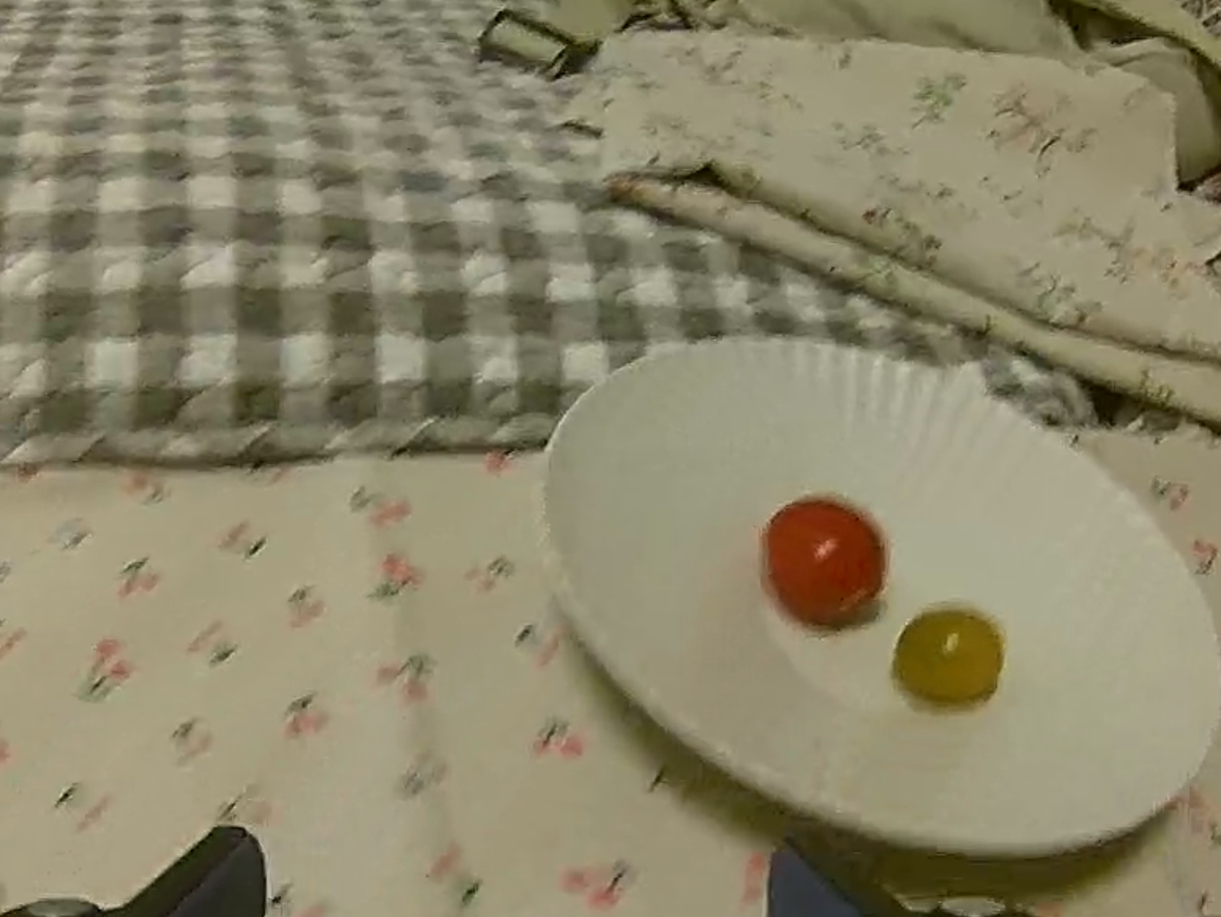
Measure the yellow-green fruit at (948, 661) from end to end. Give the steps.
Physical size ≈ 2.9 cm
Edge pixels: (943, 707), (956, 605)
Apparent size = √((956 − 943)² + (707 − 605)²) = 103 px
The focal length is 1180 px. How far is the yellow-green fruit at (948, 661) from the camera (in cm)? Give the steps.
Distance = focal length × physical size / apparent size = 1180 × 2.9 / 103 = 33.2 cm
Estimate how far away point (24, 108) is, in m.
0.40
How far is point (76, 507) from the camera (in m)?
0.34
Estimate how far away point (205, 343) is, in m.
0.35
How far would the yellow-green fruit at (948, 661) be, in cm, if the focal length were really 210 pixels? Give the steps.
Distance = focal length × physical size / apparent size = 210 × 2.9 / 103 = 5.9 cm
